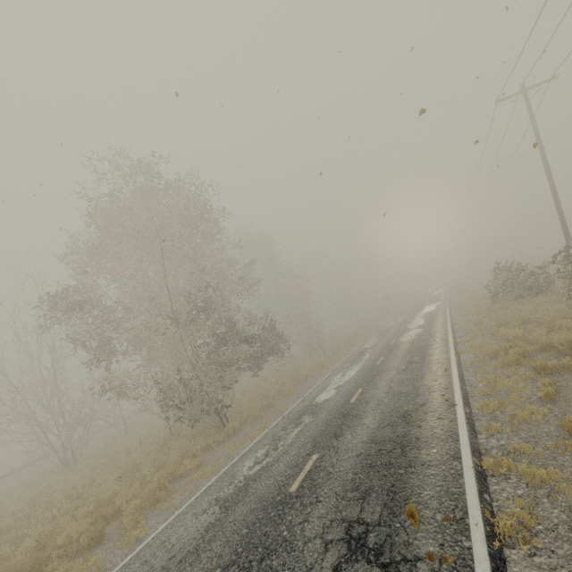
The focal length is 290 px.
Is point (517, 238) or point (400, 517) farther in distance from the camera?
point (517, 238)

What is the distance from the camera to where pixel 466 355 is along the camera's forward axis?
12.1 meters

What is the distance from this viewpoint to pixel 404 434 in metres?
7.18

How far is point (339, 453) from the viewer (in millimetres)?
7371

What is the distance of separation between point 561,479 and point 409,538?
2631 mm

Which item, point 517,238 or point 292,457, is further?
point 517,238

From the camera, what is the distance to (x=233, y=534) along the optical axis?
5.73 metres

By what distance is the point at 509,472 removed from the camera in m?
5.03

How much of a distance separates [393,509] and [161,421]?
23.2 m

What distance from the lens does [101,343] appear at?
49.9 feet

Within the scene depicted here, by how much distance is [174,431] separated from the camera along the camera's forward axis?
17406 millimetres

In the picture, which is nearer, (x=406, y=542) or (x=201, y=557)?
(x=406, y=542)

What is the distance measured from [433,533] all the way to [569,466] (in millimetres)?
2618

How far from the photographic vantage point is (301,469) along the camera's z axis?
7266 mm

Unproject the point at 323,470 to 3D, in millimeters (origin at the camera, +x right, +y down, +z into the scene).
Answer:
(908, 4411, 6836)

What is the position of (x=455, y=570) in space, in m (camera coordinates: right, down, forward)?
(2.12, 3.57, 3.58)

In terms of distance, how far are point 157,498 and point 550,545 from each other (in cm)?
998

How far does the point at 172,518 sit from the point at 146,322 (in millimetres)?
11709

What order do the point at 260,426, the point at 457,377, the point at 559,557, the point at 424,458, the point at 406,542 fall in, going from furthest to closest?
the point at 260,426 → the point at 457,377 → the point at 424,458 → the point at 406,542 → the point at 559,557

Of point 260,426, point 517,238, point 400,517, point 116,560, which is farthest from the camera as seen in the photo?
point 517,238
